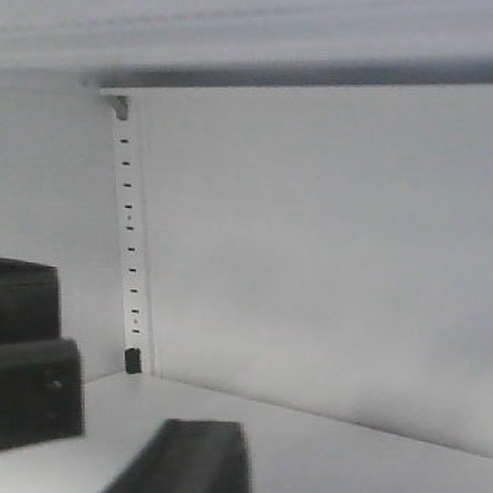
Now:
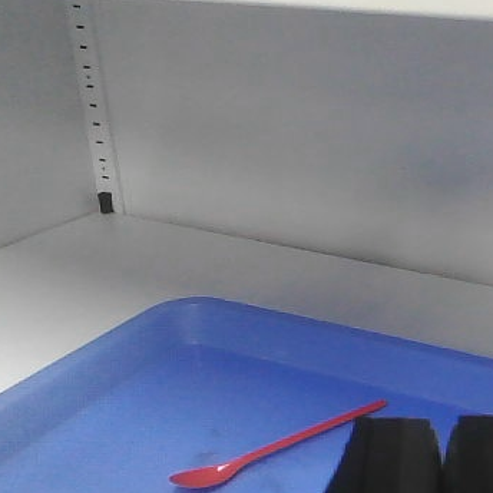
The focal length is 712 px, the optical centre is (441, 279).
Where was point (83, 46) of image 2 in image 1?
[127, 184]
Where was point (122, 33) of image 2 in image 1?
[170, 169]
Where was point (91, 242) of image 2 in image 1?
[102, 408]
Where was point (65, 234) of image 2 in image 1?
hidden
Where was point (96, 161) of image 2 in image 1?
[128, 312]
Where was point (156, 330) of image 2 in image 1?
out of view
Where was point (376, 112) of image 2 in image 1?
[453, 253]
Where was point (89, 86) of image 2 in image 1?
[129, 228]
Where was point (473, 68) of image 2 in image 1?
out of view
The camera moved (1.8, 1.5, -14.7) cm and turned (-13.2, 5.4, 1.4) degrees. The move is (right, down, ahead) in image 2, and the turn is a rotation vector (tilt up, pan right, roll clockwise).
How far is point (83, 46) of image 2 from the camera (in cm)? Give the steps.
Match in image 1: (127, 184)
Lens distortion: small
Corrected for the turn = (127, 184) rotated by (13.2, -5.4, -1.4) degrees = (16, 9)
Parallax in x = 16 − 83 = -67 px
Pixels from centre = 16 − 441 = -425 px
Depth = (focal length × move right − pixels from centre × move ahead) / parallax = (712 × 1.8 − (-425) × (-14.7)) / (-67) = (1281.6 − 6247.5) / (-67) = -4965.9 / (-67) = 74.1 cm
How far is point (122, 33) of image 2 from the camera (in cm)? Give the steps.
Match in image 1: (170, 169)
Lens distortion: small
Corrected for the turn = (170, 169) rotated by (13.2, -5.4, -1.4) degrees = (63, -9)
Parallax in x = 63 − 122 = -59 px
Pixels from centre = 63 − 441 = -378 px
Depth = (focal length × move right − pixels from centre × move ahead) / parallax = (712 × 1.8 − (-378) × (-14.7)) / (-59) = (1281.6 − 5556.6) / (-59) = -4275 / (-59) = 72.5 cm
